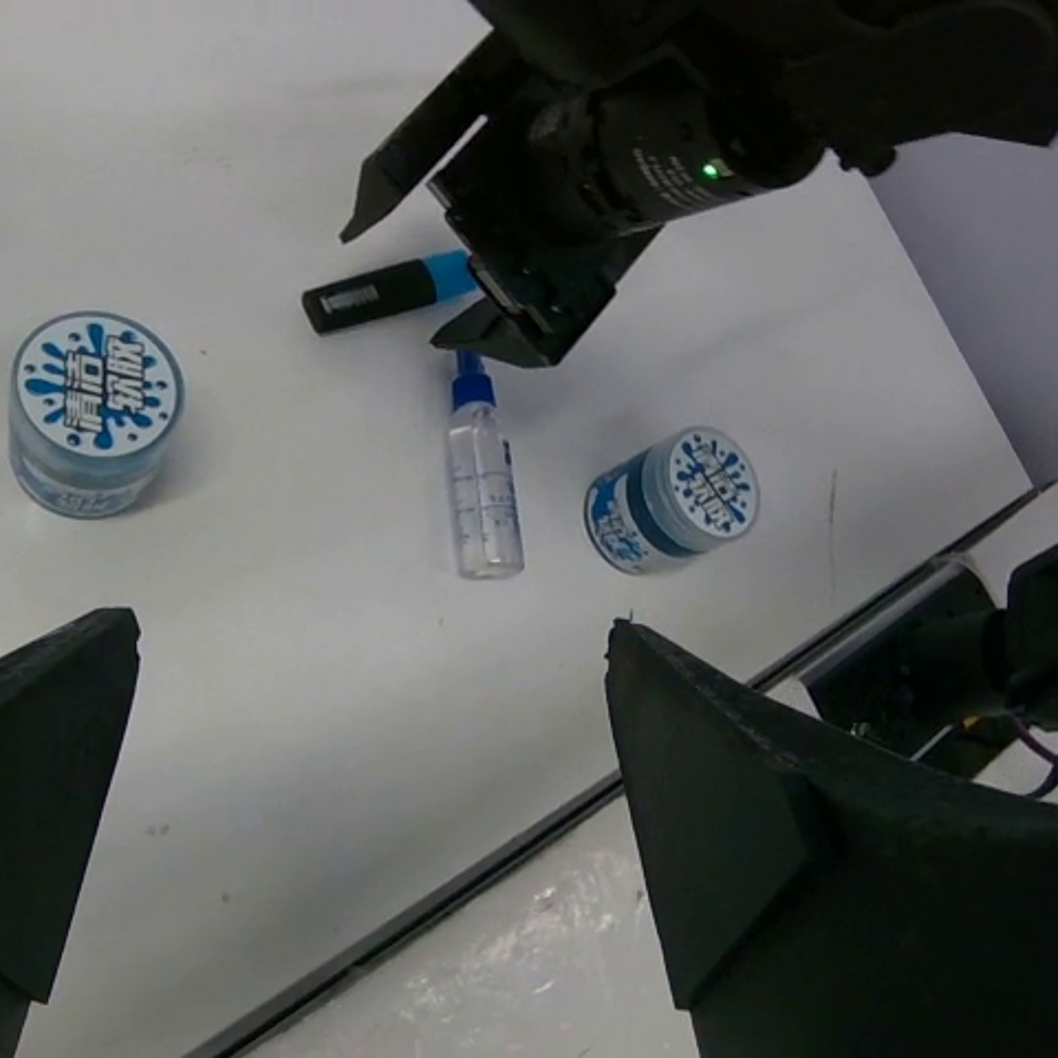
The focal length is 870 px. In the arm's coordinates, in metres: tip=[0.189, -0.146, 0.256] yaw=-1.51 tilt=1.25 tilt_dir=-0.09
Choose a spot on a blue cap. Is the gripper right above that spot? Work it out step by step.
Blue cap: pixel (472, 386)
Where the gripper would land: (145, 754)
Gap right in the picture ≈ 0.144 m
Gap up in the picture ≈ 0.193 m
Picture right, in the arm's axes = (cos(yaw), sin(yaw)) = (cos(-1.51), sin(-1.51)) = (0.061, -0.998)
Picture up, in the arm's axes = (-sin(yaw), cos(yaw)) = (0.998, 0.061)
Move = gap right × picture right + gap up × picture up = 0.144 × (0.061, -0.998) + 0.193 × (0.998, 0.061) = (0.201, -0.132) m
Goal = tip + move = (0.189, -0.146) + (0.201, -0.132) = (0.390, -0.278) m
Distance to move = √(0.201² + (-0.132)²) = 0.240 m
Lined up (within 0.02 m)? 0.240 ≥ 0.02, so no
